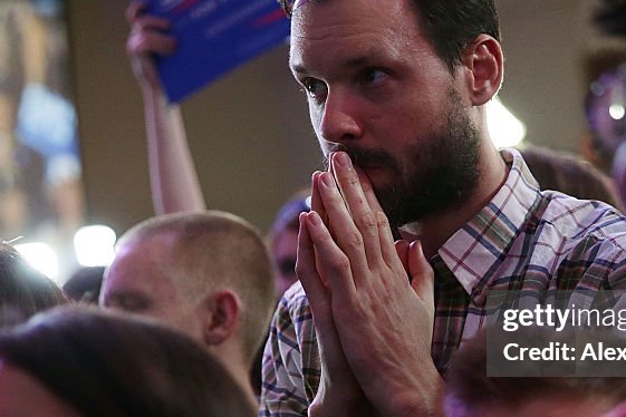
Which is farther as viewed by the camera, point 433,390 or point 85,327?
point 433,390

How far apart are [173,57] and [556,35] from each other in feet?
14.2

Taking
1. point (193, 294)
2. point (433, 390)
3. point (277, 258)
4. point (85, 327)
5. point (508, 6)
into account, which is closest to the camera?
point (85, 327)

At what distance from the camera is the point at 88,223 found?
23.4ft

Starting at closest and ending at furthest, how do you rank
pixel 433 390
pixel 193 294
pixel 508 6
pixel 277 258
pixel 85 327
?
pixel 85 327 < pixel 433 390 < pixel 193 294 < pixel 277 258 < pixel 508 6

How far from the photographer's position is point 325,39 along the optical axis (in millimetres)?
1559

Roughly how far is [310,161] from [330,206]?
639 centimetres

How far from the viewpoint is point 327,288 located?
1459 millimetres

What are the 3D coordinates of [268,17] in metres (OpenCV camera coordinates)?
(-0.09, -0.37, 2.43)

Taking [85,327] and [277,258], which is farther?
[277,258]

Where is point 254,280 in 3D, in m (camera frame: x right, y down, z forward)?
(-0.11, 0.14, 2.50)

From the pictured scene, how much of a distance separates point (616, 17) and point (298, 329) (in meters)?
0.78

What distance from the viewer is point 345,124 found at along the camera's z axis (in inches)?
59.5

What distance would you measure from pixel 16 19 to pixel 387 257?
5905 mm

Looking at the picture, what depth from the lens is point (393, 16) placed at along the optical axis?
5.11ft

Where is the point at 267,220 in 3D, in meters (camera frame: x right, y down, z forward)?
(-0.29, 0.07, 7.93)

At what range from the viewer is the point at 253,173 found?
787 cm

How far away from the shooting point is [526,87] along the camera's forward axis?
660 cm

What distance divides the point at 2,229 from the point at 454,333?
18.2 ft

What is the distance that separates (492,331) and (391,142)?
1.09ft

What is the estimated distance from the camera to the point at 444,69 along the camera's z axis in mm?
1581

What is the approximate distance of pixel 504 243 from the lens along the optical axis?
4.93 feet
